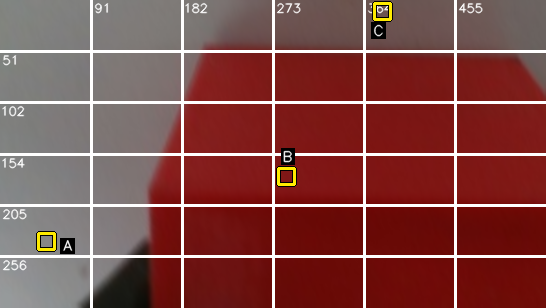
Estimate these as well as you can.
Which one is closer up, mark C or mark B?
mark B

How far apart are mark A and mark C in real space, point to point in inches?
2.6 inches

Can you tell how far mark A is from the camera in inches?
5.5 inches

